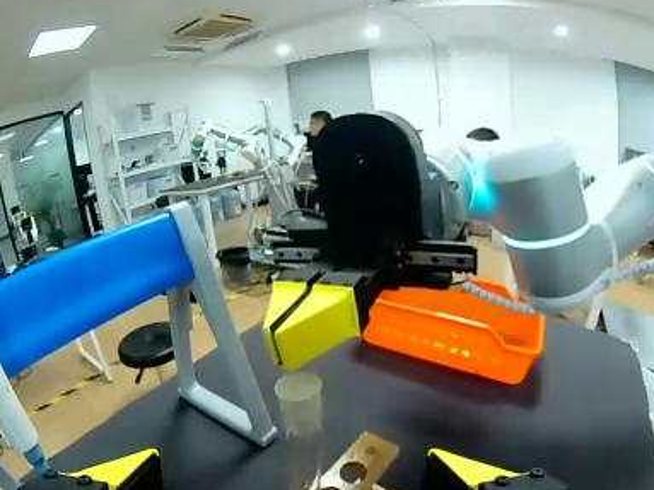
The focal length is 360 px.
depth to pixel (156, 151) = 441 cm
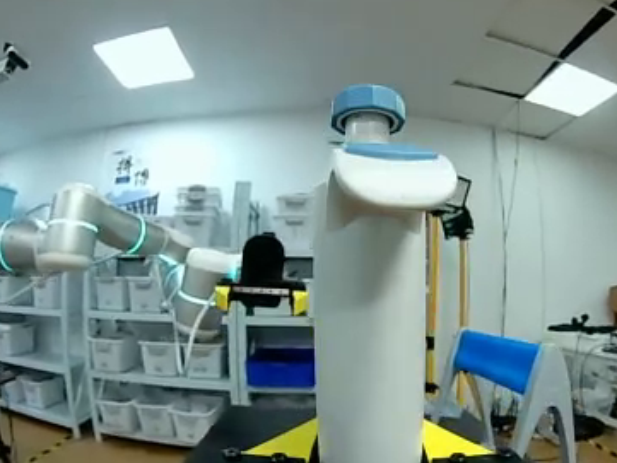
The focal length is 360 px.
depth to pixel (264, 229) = 275 cm
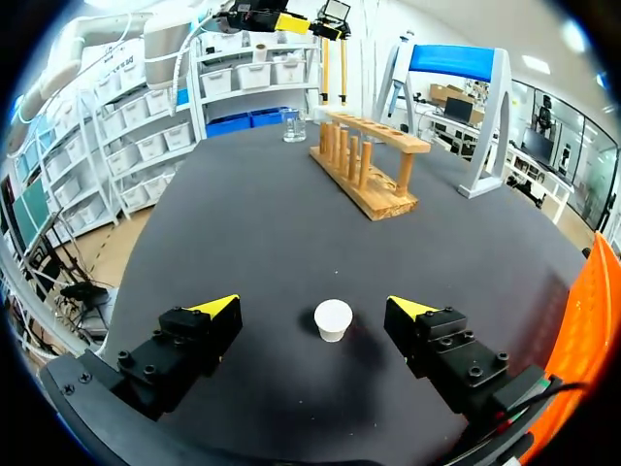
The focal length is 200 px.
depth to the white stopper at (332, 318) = 11 cm
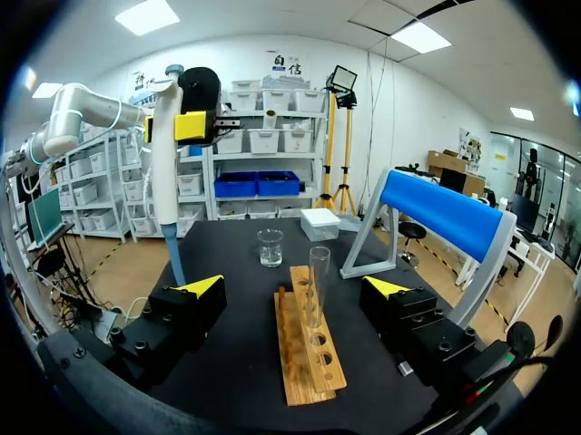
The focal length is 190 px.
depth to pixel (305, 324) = 23 cm
